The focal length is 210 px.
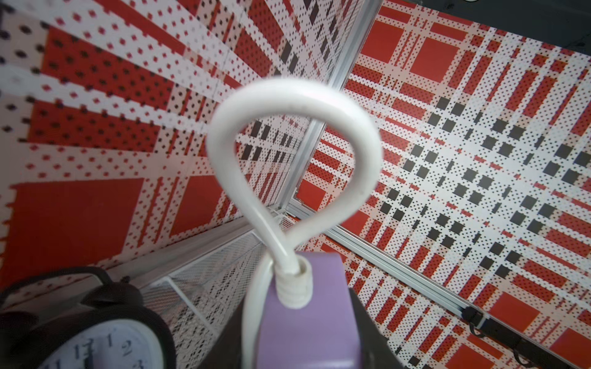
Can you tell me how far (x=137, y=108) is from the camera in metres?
0.147

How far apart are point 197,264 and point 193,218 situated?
0.177 feet

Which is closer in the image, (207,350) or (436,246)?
(436,246)

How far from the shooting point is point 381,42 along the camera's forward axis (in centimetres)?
46.4

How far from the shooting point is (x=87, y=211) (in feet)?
0.479

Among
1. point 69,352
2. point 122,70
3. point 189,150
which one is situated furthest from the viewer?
point 189,150

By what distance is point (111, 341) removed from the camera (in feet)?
0.403

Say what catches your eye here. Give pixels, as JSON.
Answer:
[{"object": "white cord", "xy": [298, 105]}]

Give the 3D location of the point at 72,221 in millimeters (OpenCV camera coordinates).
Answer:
(-153, 25, 140)

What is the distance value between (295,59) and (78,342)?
1.106 ft

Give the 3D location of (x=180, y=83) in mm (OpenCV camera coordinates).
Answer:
(-95, -74, 166)

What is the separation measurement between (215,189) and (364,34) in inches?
17.22

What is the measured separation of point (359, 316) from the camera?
0.246 ft

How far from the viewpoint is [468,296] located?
447 mm

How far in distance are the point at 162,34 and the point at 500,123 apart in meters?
0.564

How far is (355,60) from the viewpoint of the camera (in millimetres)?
476

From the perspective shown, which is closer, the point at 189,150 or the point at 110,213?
the point at 110,213

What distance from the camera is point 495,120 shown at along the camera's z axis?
1.360ft
